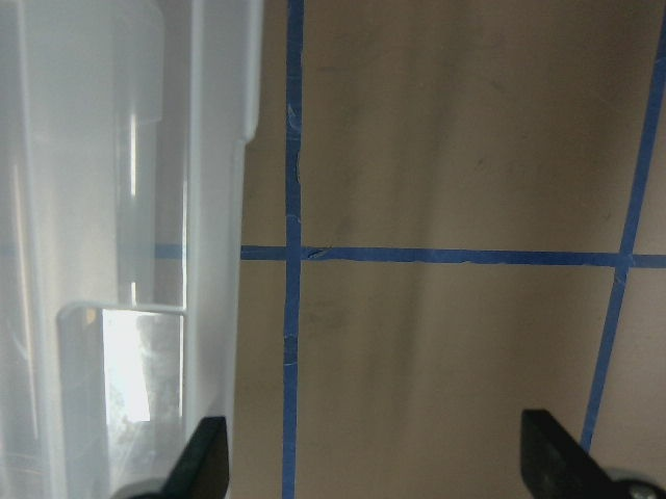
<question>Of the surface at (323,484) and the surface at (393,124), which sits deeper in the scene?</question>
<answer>The surface at (323,484) sits farther back.</answer>
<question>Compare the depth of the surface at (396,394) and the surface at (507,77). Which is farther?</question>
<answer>It would be the surface at (396,394).</answer>
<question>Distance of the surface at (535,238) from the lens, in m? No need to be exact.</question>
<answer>Maybe 0.34 m.</answer>
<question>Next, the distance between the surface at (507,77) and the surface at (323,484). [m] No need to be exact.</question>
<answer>I'd say 0.33 m.</answer>
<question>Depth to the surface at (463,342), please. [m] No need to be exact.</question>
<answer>0.36 m.</answer>
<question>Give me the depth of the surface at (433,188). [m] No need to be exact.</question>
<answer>Around 0.32 m.</answer>
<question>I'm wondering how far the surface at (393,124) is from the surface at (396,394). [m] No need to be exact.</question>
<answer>0.20 m or so.</answer>
